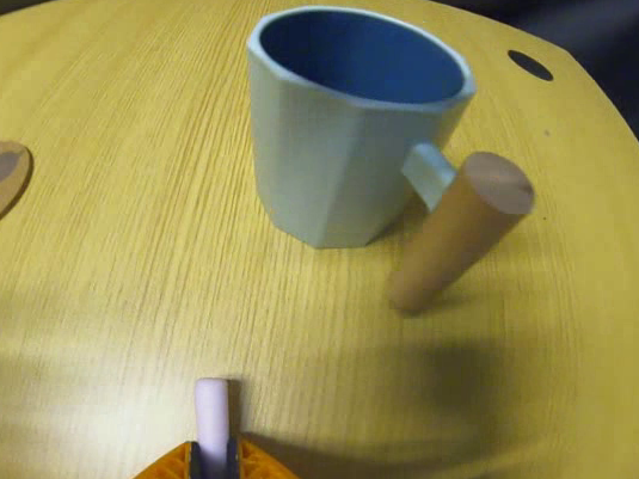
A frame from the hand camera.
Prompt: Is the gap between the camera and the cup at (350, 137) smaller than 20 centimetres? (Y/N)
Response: Y

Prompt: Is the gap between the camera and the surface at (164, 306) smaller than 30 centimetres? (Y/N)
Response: Y

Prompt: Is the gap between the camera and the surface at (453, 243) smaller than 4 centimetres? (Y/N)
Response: N

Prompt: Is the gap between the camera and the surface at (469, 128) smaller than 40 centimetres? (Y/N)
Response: Y

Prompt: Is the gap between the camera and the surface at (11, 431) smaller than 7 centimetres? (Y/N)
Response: N

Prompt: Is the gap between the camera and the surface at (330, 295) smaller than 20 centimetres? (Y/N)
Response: Y

